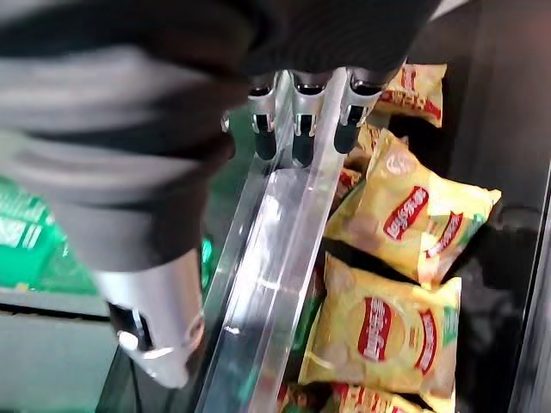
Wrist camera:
Input: Camera distance of the surface at x=346, y=351? Say it as you would aloud.
Output: Thirty-one centimetres.
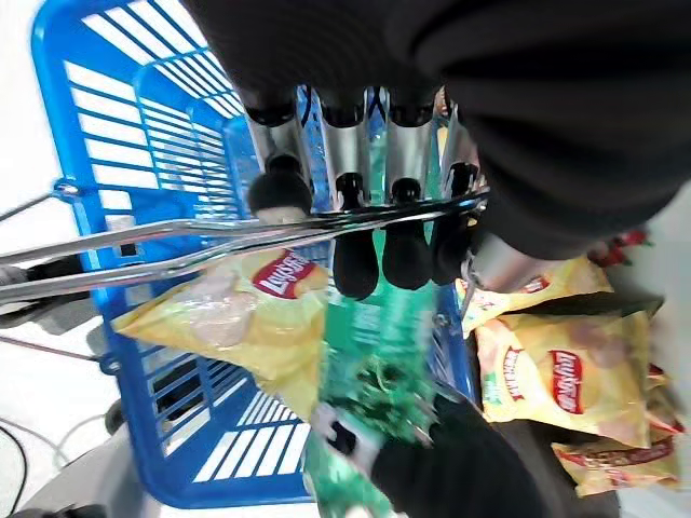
Input: Camera distance of the surface at x=66, y=117? Say it as you would aloud.
Output: Twenty-three centimetres.
